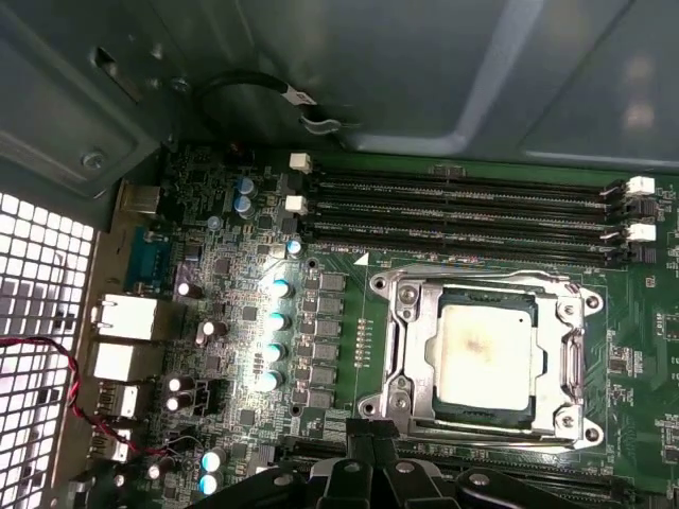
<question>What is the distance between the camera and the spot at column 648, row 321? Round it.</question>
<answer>18 cm</answer>
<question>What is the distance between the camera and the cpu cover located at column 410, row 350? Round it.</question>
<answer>18 cm</answer>
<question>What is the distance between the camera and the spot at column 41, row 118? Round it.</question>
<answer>12 cm</answer>
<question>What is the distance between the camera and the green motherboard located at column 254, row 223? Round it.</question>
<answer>20 cm</answer>
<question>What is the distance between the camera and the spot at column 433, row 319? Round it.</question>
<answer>18 cm</answer>
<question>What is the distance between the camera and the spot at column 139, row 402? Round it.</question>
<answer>18 cm</answer>
